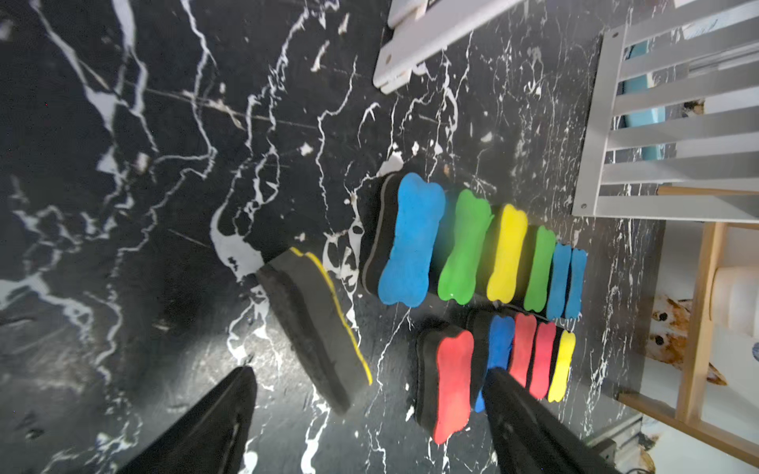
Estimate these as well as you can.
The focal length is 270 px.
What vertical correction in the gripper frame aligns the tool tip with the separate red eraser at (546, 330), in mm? 105 mm down
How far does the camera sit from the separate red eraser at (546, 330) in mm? 253 mm
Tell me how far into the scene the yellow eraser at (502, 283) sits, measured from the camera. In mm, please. 209 mm
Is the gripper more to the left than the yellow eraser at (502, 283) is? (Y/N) Y
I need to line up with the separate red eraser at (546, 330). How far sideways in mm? 168 mm to the right
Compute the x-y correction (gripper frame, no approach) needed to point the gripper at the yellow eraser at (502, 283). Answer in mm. 103 mm to the right and 41 mm down
